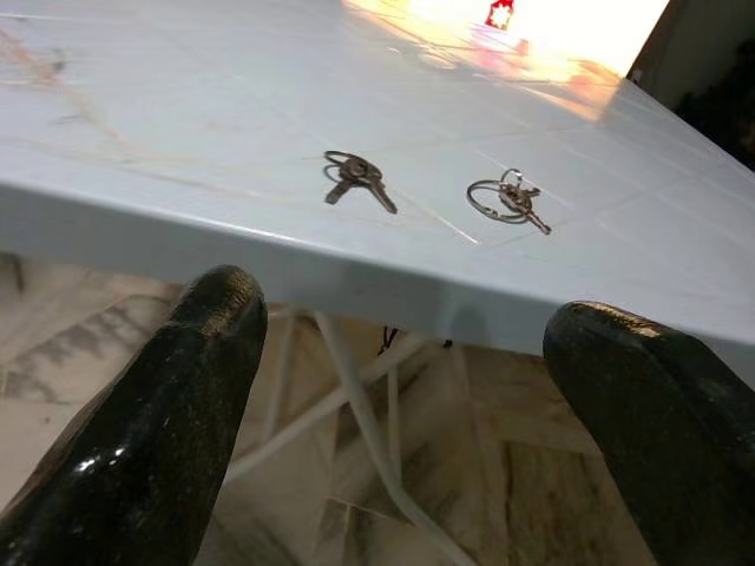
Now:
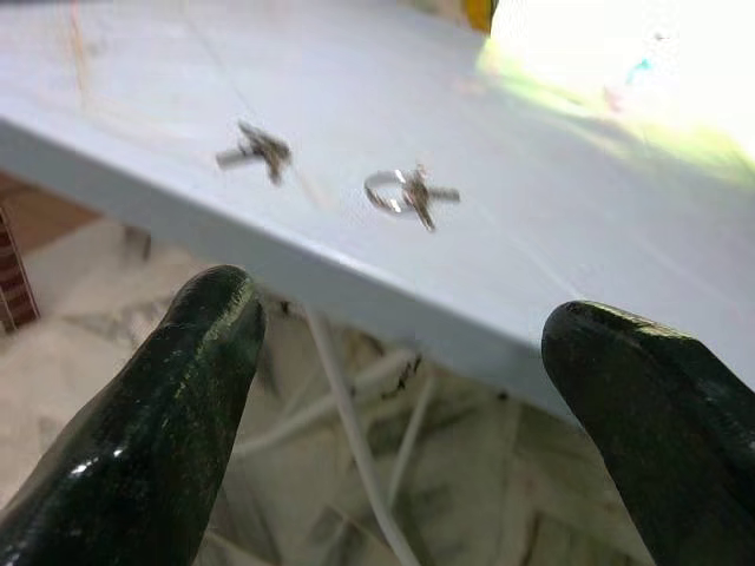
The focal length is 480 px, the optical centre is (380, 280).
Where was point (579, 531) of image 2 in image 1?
[540, 445]
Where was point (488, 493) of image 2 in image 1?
[463, 438]
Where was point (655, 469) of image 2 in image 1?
on the gripper
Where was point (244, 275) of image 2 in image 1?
on the gripper
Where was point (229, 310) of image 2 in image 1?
on the gripper
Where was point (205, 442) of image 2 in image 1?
on the gripper
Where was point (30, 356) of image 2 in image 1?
out of view
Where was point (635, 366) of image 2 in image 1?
on the gripper
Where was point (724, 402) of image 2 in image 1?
on the gripper
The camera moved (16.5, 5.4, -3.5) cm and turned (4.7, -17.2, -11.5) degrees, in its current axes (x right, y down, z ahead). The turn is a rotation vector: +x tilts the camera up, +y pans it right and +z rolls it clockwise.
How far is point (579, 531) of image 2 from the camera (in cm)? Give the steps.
Match in image 1: (540, 445)
Lens distortion: small
Corrected for the turn = (540, 445) rotated by (-4.7, 17.2, 11.5) degrees = (682, 572)
Disparity in x = 682 - 579 = 103 px
Pixels from centre = 682 - 380 = 302 px
Depth = (focal length × move right - pixels from centre × move ahead) / disparity = (480 × 16.5 - 302 × (-3.5)) / 103 = (7920 - (-1057)) / 103 = 8977 / 103 = 87.2 cm
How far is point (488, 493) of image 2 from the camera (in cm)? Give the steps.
Match in image 1: (463, 438)
Lens distortion: small
Corrected for the turn = (463, 438) rotated by (-4.7, 17.2, 11.5) degrees = (586, 532)
Disparity in x = 586 - 488 = 98 px
Pixels from centre = 586 - 380 = 206 px
Depth = (focal length × move right - pixels from centre × move ahead) / disparity = (480 × 16.5 - 206 × (-3.5)) / 98 = (7920 - (-721)) / 98 = 8641 / 98 = 88.2 cm
